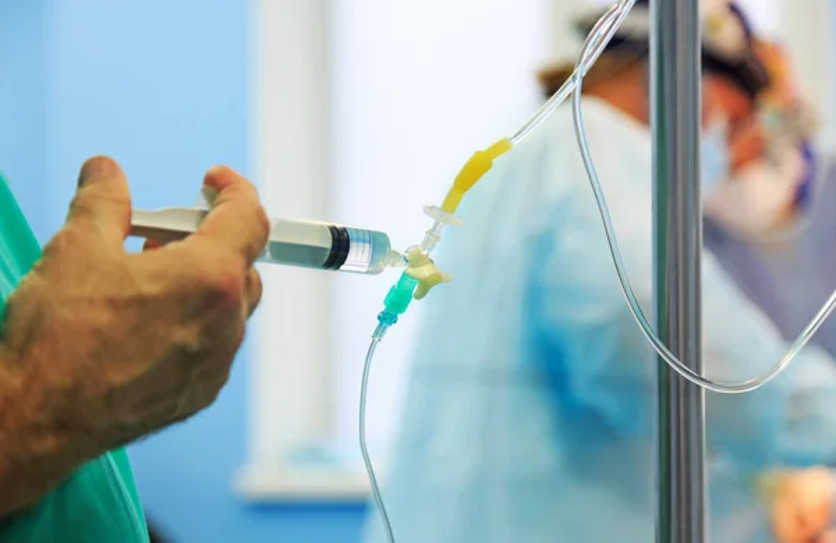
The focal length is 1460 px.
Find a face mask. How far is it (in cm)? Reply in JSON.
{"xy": [760, 195], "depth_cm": 172.3}
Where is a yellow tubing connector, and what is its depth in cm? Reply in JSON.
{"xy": [474, 173], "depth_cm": 74.7}
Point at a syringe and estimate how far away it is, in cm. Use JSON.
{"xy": [286, 241], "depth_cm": 69.5}
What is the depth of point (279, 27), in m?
2.155
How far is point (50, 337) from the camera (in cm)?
57.6
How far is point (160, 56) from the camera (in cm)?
198.7
